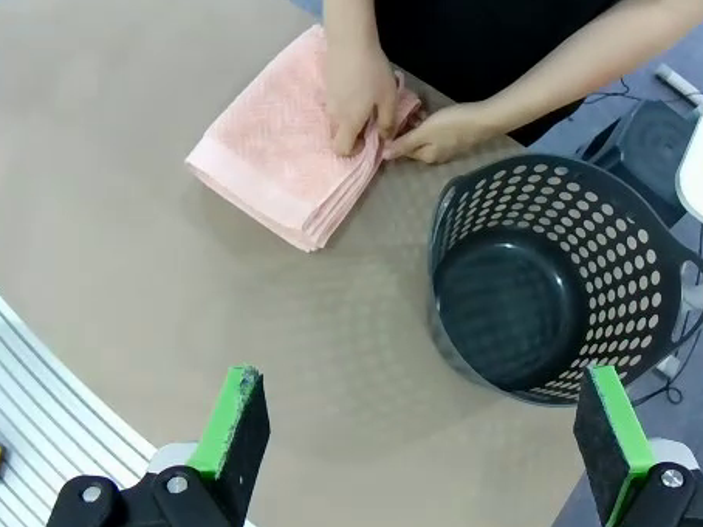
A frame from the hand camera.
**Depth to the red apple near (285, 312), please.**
No red apple in view

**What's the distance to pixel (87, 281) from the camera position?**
Approximately 67.4 cm

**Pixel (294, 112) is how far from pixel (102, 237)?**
Approximately 30.0 cm

